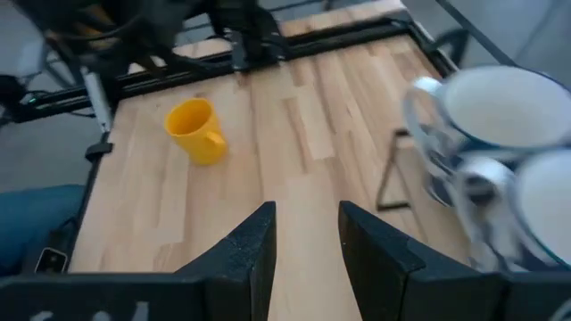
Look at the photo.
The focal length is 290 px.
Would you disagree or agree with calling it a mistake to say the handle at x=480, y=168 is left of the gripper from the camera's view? Agree.
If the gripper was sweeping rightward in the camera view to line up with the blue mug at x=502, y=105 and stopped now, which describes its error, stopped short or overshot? Stopped short.
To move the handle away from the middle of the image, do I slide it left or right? Right.
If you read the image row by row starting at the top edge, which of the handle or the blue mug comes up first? The blue mug.
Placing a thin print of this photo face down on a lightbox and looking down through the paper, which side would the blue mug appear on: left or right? Left.
